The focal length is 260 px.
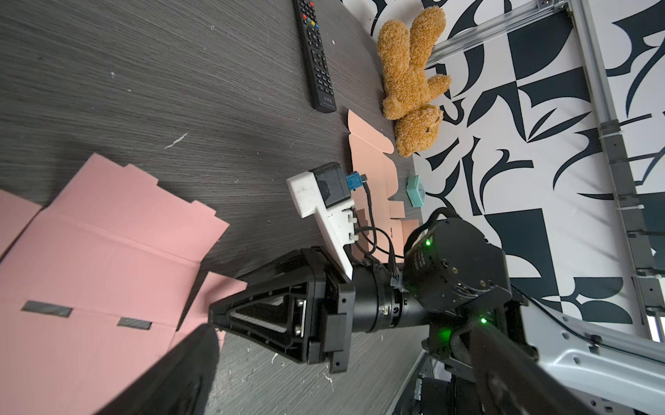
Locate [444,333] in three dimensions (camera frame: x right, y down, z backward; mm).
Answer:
(104, 108, -247)

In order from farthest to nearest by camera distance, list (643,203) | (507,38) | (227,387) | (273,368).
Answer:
(507,38) → (643,203) → (273,368) → (227,387)

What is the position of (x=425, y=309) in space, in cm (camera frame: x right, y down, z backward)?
(7.8, 7.9, -22.2)

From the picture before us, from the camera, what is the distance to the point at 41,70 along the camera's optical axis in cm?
16.0

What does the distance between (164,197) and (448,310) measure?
22.7cm

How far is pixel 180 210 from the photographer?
0.200m

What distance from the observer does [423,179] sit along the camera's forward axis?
0.829m

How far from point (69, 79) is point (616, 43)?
0.961 meters

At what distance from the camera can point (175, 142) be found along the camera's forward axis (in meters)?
0.219

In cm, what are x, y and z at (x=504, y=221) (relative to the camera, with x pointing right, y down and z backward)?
(47.3, 3.4, -71.1)

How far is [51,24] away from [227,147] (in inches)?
5.15

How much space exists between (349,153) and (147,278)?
1.114ft

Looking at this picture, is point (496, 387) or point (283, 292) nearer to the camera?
point (496, 387)

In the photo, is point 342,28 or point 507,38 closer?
point 342,28

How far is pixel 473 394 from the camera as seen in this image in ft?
1.500

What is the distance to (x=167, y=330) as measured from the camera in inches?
7.97

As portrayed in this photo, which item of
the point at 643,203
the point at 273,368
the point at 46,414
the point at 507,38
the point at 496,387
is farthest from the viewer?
the point at 507,38

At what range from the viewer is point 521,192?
0.685 metres

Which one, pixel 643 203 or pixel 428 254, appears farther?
pixel 643 203

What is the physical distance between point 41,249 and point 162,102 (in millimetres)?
120

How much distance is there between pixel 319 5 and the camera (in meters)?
0.440

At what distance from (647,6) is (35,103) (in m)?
1.025

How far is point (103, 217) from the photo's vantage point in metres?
0.177
